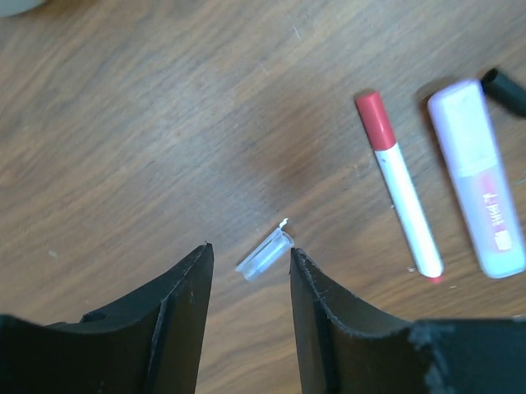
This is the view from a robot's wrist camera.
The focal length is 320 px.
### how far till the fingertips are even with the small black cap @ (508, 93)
6.2 centimeters.

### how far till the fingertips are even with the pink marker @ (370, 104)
6.6 centimeters.

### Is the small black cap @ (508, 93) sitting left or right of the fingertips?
Right.

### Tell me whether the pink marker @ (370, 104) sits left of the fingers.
Nope.

